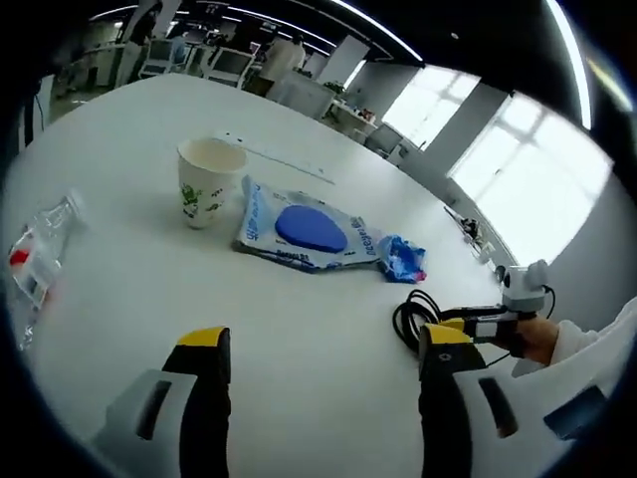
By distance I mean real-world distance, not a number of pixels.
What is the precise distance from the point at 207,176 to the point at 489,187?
2673 mm

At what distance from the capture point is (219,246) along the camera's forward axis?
20.2 cm

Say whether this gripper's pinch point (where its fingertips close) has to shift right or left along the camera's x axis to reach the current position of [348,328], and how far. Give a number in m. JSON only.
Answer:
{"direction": "right", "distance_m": 0.029}

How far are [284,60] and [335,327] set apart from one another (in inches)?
107.56

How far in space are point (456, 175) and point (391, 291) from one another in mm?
2684

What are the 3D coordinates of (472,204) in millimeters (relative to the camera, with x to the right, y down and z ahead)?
(1710, -370, 1992)

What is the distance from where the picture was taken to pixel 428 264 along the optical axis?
45.6 centimetres

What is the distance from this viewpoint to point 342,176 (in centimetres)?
52.5

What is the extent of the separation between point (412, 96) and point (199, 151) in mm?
4432

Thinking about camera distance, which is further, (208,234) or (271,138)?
(271,138)

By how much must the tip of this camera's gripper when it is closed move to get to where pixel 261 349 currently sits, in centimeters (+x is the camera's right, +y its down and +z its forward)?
(-5.2, 4.6, 3.1)

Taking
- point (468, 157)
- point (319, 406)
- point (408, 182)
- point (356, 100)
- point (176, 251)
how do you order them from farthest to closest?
point (356, 100), point (468, 157), point (408, 182), point (176, 251), point (319, 406)

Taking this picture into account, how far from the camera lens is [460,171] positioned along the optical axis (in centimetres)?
222.9

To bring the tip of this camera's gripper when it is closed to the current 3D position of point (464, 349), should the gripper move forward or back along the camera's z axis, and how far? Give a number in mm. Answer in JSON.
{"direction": "back", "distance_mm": 52}

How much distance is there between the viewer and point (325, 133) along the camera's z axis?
77.4cm

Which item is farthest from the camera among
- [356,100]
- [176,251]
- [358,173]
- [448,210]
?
[356,100]

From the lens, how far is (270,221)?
10.09 inches

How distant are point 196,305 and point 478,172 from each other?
283.9 cm

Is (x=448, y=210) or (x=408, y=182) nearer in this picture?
(x=408, y=182)

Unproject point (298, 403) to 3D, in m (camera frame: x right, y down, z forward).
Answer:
(-0.023, 0.140, 0.134)

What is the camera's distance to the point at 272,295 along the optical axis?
0.200 meters

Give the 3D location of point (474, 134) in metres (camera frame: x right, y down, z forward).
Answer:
(1.962, -1.337, 2.009)

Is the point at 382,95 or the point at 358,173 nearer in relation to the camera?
the point at 358,173

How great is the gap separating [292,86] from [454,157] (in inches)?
87.21

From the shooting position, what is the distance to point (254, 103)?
25.10 inches

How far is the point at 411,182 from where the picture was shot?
1065mm

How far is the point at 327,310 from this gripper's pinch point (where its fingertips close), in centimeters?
10.4
